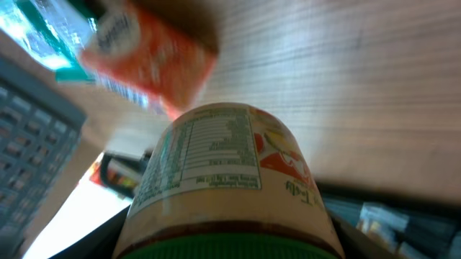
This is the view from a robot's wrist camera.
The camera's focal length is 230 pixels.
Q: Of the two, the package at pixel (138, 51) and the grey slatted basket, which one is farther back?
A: The grey slatted basket
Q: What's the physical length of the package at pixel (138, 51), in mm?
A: 72mm
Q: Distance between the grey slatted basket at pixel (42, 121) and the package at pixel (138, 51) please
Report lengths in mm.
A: 392mm
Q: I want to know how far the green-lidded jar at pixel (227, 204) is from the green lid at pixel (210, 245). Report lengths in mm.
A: 11mm
